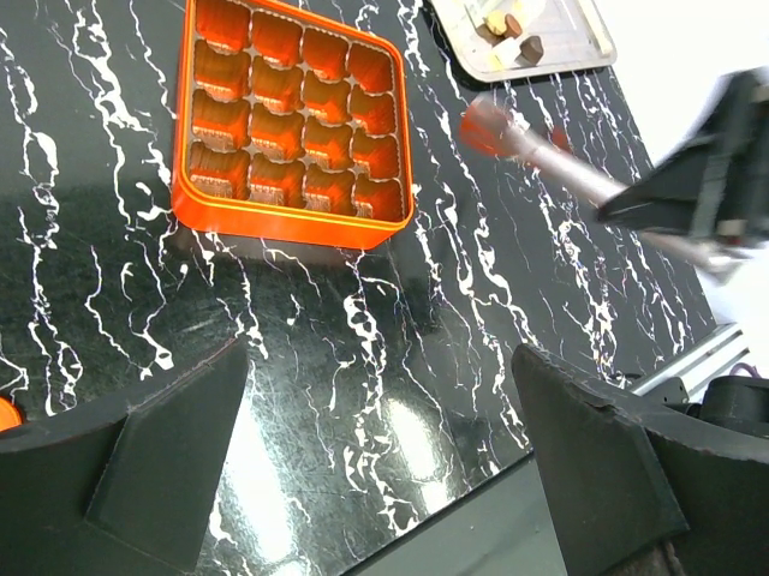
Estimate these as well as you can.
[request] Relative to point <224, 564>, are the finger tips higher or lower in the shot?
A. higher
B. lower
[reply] A
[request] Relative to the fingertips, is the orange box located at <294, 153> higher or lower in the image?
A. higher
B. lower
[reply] A
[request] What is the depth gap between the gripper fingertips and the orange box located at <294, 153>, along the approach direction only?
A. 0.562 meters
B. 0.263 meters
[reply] B
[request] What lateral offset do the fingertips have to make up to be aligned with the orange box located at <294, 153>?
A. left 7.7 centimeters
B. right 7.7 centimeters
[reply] A
